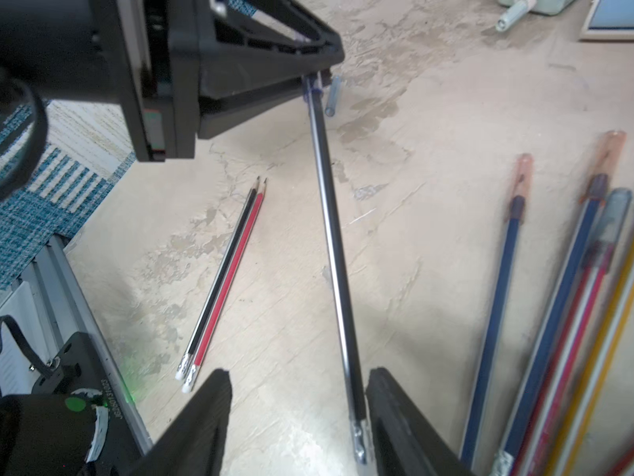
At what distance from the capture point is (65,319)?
30.1 centimetres

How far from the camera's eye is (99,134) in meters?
0.39

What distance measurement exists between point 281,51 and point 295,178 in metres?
0.14

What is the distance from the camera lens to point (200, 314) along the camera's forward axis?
0.23 metres

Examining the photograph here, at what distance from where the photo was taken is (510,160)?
196 millimetres

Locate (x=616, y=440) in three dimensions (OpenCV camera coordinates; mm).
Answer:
(132, 84, 129)

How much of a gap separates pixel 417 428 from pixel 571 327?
0.413 ft

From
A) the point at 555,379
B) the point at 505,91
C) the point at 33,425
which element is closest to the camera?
the point at 555,379

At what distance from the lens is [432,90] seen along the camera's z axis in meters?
0.25

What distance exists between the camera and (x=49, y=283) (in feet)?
1.13

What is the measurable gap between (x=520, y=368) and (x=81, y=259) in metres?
0.47

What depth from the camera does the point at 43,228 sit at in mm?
384

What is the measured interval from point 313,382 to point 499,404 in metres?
0.10

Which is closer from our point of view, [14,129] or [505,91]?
[505,91]

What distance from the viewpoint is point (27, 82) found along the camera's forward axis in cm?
8.8

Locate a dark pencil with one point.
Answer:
(331, 230)

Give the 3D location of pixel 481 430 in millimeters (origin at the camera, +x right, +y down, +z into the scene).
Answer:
(83, 91, 143)

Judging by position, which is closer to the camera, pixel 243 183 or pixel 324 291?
pixel 324 291
